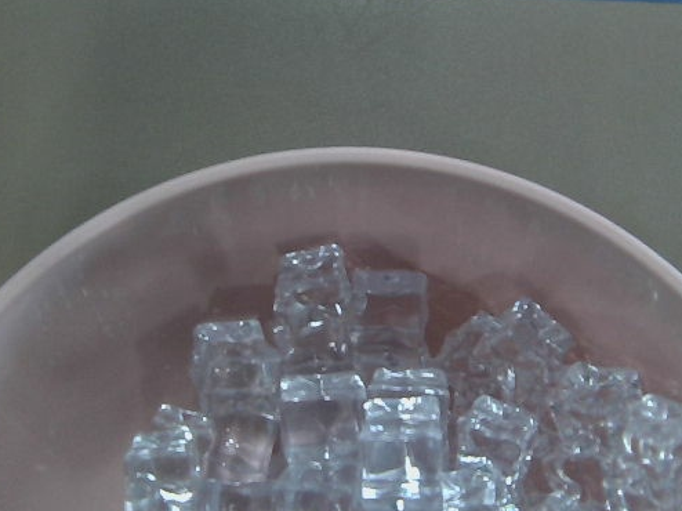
Question: Distance from camera: which is greater, the point at (x=569, y=289) or the point at (x=318, y=116)?
Answer: the point at (x=318, y=116)

Question: Depth-wise, which is further back, the point at (x=189, y=69) or the point at (x=94, y=381)?
Answer: the point at (x=189, y=69)

Question: Where along the depth axis is the point at (x=631, y=428), counting from the camera in millimeters?
Answer: 164 mm

